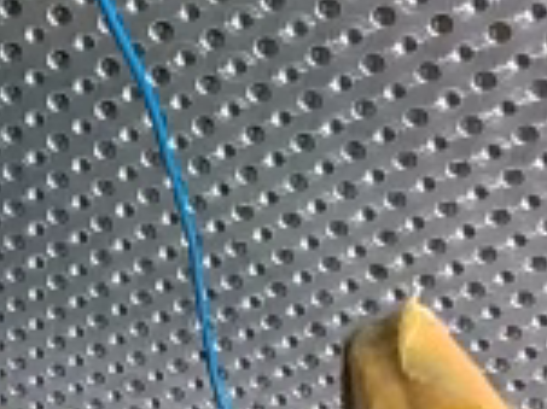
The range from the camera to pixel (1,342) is 53.0 cm.
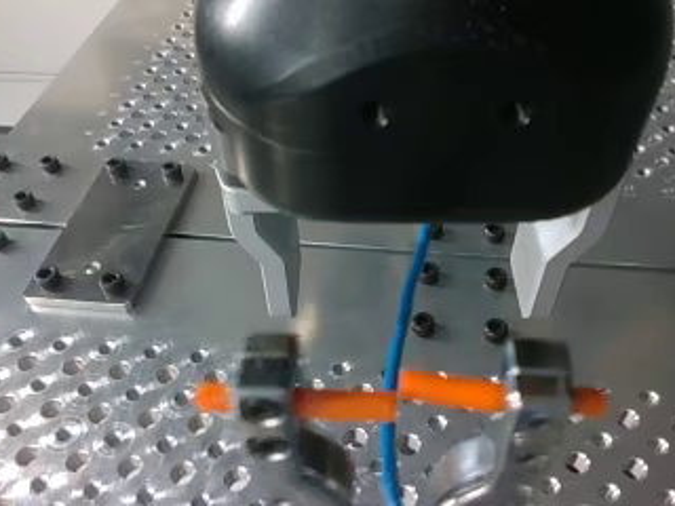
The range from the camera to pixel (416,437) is 23.7 cm.
